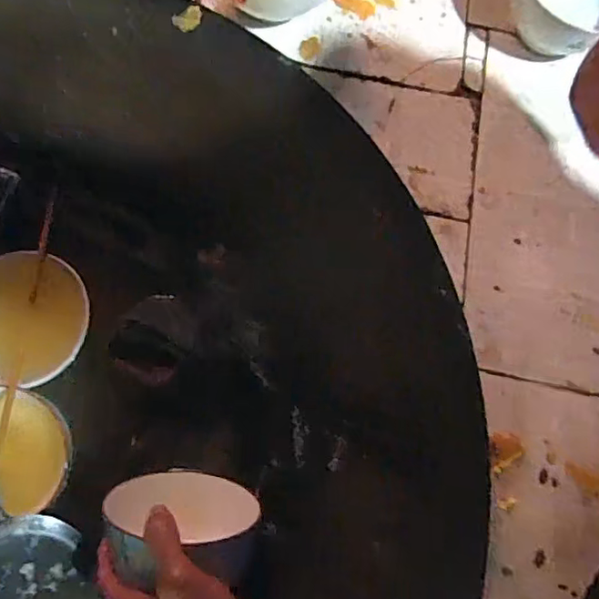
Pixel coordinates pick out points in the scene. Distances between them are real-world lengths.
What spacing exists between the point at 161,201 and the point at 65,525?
0.320 meters

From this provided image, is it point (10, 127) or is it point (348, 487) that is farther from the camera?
point (10, 127)

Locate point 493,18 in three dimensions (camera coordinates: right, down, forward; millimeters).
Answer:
(177, -263, 544)

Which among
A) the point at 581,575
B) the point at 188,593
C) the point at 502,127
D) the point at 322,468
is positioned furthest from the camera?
the point at 502,127

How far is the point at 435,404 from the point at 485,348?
0.064 m

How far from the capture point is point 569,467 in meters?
0.427

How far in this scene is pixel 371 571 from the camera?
0.406 metres

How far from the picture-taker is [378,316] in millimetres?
503

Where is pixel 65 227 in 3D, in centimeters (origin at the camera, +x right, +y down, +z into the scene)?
(-24.8, -7.4, 53.3)

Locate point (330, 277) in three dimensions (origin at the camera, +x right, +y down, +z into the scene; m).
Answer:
(0.025, -0.019, 0.517)

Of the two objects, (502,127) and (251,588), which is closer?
(251,588)

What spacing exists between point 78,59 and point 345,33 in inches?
9.93

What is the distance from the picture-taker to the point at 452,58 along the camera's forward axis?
0.522 metres

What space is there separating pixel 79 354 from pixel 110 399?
54mm

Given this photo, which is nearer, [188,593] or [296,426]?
[188,593]

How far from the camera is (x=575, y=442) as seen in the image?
17.15 inches

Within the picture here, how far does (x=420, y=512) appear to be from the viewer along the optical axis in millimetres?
427

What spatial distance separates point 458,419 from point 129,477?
0.287 metres

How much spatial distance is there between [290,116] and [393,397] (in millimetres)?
267

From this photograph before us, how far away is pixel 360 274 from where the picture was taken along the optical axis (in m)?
0.511

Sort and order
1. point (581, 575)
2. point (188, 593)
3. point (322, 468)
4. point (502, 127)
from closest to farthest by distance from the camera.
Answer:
point (188, 593) < point (581, 575) < point (322, 468) < point (502, 127)

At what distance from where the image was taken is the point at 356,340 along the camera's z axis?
50.4 centimetres

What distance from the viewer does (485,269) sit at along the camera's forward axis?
0.468 meters
